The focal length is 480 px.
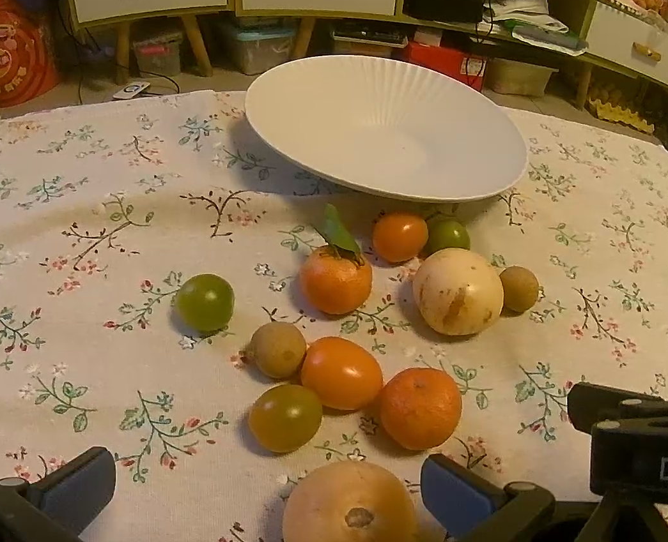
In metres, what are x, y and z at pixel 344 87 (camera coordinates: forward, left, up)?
(0.394, -0.013, 0.161)

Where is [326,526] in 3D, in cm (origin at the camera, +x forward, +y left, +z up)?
(14.7, 0.1, -8.7)

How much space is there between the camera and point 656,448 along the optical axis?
3.60 inches

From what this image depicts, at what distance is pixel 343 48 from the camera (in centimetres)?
113.4

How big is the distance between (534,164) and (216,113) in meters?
0.270

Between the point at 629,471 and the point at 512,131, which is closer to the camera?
the point at 629,471

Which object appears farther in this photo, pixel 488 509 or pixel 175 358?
pixel 175 358

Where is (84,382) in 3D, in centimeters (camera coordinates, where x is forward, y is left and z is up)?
(20.8, 12.4, -5.3)

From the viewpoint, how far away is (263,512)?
0.179 meters

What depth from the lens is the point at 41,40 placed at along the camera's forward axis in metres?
0.998

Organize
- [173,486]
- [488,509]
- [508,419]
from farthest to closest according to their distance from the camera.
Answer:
[508,419], [173,486], [488,509]

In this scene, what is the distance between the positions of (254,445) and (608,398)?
150 mm

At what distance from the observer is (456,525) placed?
111 millimetres

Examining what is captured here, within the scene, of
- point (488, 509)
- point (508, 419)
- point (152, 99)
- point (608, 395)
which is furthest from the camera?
point (152, 99)

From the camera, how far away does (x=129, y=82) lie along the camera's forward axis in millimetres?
1097

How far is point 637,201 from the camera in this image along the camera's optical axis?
0.388 metres

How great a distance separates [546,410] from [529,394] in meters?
0.013

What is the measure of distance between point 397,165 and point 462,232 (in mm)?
91

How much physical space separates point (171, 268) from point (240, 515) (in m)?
0.149

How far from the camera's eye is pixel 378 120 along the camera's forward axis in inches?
15.38

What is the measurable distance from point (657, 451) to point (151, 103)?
0.433 metres

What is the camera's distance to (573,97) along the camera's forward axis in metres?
1.323

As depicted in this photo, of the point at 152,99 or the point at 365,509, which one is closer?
the point at 365,509
